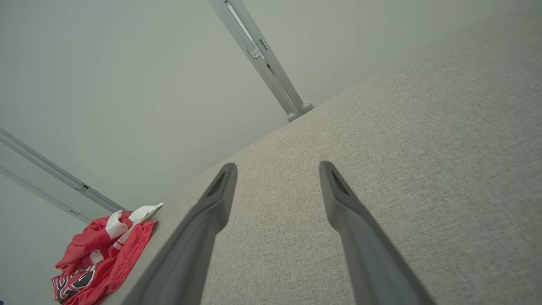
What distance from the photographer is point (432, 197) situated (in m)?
0.17

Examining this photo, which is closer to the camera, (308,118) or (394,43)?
(308,118)

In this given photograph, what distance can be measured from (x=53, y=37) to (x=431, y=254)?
1.05 m

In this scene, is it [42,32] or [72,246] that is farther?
[42,32]

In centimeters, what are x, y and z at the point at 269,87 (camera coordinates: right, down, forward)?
(-0.4, -22.4, 72.4)

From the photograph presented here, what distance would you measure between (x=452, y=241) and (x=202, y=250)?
17.7cm

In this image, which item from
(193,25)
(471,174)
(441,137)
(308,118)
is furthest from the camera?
(193,25)

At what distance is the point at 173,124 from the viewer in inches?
31.22

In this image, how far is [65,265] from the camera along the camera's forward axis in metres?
0.42

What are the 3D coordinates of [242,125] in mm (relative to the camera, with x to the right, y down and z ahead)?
(-106, -101, 799)

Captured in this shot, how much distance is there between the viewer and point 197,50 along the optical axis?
659 mm

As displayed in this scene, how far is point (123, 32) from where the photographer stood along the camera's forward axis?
63.0cm

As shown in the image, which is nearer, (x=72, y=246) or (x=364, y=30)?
(x=72, y=246)

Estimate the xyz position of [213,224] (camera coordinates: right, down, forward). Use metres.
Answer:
(-0.022, 0.028, 0.080)

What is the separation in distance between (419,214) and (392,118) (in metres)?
0.14

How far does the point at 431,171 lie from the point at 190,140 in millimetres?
797

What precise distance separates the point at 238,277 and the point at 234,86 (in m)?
0.62

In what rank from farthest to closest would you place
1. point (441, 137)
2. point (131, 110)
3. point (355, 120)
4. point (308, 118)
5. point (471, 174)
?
point (131, 110) > point (308, 118) > point (355, 120) > point (441, 137) > point (471, 174)

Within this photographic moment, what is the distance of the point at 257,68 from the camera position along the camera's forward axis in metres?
0.69

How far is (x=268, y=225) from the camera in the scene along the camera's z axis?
25.6 cm

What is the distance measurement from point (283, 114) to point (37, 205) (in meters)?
1.03

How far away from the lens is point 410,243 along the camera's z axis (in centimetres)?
16.0

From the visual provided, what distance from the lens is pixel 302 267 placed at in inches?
7.70
